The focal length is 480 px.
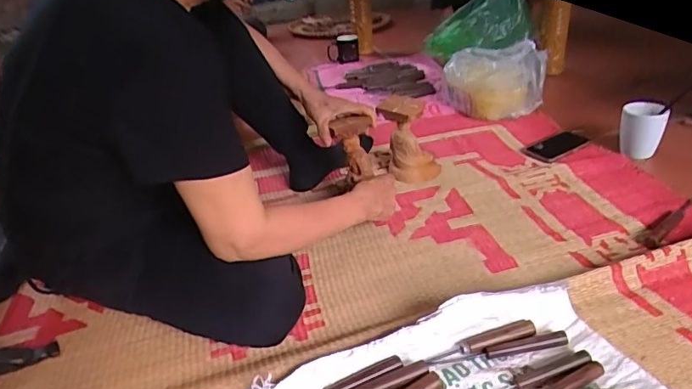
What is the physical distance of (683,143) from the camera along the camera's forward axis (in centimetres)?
106.6

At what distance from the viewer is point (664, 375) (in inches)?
23.08

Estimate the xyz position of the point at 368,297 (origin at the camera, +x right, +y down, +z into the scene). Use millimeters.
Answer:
(36, 161, 758)

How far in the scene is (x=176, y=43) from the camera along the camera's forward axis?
1.725 feet

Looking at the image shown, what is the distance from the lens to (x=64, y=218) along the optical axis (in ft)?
2.241

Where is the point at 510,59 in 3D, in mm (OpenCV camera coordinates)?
(439, -361, 1284)

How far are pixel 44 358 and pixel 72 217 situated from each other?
0.209m

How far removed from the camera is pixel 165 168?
1.965 feet

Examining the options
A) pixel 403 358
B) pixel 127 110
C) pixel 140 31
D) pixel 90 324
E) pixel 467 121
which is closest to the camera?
pixel 140 31

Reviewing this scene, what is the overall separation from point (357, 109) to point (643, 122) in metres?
0.617

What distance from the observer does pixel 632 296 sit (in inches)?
27.83

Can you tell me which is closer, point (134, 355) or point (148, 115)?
point (148, 115)

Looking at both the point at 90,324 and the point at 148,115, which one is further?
the point at 90,324

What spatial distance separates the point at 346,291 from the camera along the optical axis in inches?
30.58

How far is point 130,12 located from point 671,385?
0.753 meters

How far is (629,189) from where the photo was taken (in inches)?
37.49

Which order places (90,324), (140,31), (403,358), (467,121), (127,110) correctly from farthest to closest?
1. (467,121)
2. (90,324)
3. (403,358)
4. (127,110)
5. (140,31)

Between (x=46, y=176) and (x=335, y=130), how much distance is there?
44.8 cm

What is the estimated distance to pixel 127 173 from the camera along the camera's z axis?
2.034ft

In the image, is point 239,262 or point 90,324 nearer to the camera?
point 239,262

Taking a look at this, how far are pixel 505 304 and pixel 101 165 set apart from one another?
0.562 m

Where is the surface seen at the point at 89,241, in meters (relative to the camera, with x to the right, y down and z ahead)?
(-0.364, 0.067, 0.691)

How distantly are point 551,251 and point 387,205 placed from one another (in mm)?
285
